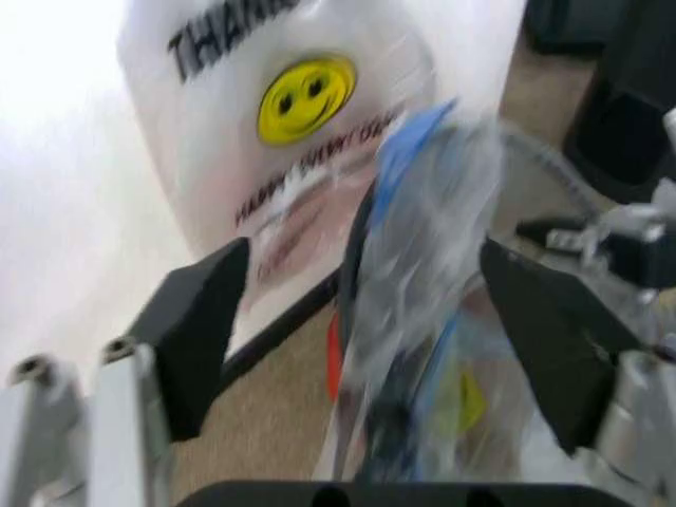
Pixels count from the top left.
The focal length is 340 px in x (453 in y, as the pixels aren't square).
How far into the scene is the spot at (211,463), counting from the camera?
0.542m or so.
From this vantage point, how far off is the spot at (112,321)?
0.398m, roughly.
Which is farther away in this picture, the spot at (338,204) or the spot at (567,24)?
the spot at (567,24)
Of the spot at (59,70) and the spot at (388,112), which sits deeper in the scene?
The spot at (388,112) is farther.
